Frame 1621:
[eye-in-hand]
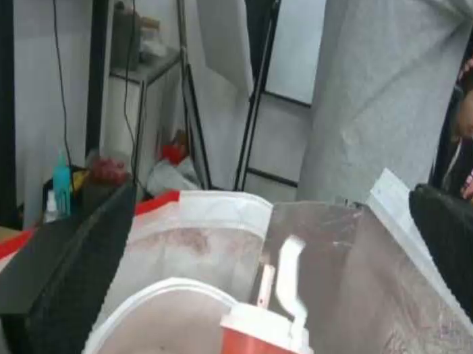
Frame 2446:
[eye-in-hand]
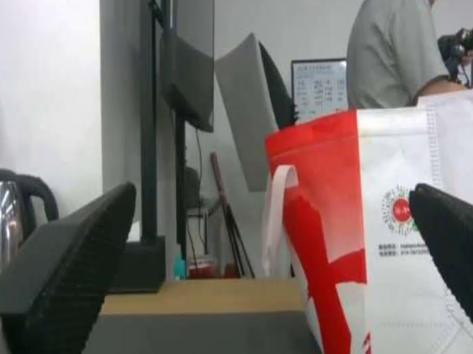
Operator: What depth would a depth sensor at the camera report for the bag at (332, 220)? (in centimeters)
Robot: 39.2 centimeters
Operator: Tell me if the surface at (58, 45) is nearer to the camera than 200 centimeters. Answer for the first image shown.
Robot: yes
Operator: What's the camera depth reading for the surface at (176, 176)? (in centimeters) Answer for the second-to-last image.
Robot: 189.8 centimeters
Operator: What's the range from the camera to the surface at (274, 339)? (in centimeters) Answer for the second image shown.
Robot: 57.8 centimeters
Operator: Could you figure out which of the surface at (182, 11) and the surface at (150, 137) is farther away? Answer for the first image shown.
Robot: the surface at (182, 11)
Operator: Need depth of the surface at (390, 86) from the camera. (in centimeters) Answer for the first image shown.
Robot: 67.0 centimeters
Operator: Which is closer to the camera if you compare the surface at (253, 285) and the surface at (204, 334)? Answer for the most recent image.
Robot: the surface at (204, 334)
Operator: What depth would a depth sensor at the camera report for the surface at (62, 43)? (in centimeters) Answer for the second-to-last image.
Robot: 100.3 centimeters
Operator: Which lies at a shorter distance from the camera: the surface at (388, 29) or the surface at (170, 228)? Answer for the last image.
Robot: the surface at (388, 29)
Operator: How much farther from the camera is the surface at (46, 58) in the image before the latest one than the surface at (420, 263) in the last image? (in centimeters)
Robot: 61.1 centimeters
